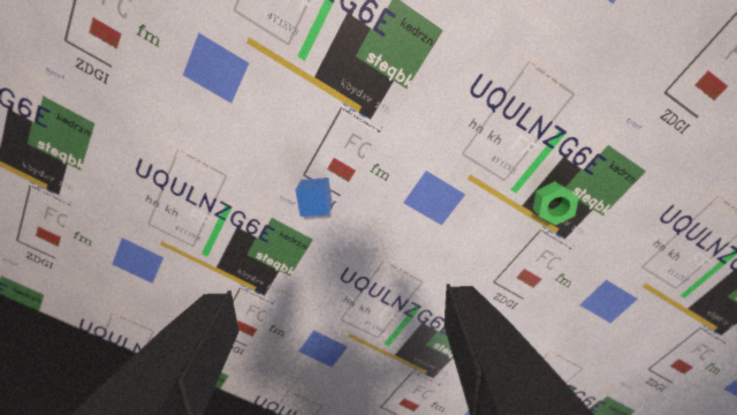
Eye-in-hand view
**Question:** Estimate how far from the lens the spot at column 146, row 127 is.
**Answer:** 28 centimetres

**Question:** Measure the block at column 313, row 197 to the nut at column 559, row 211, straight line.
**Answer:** 18 centimetres

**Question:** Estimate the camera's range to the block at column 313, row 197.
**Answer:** 27 centimetres

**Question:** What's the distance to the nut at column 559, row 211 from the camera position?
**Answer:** 29 centimetres

